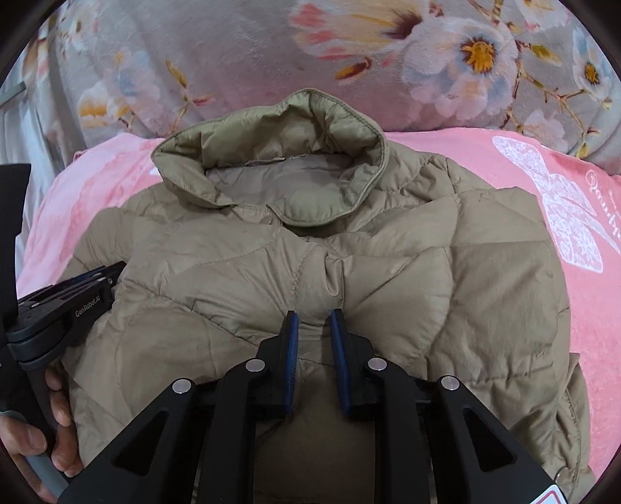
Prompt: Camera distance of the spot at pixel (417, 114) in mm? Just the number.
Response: 302

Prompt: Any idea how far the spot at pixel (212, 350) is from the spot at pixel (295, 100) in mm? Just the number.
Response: 219

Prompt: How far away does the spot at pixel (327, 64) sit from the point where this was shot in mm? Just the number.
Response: 243

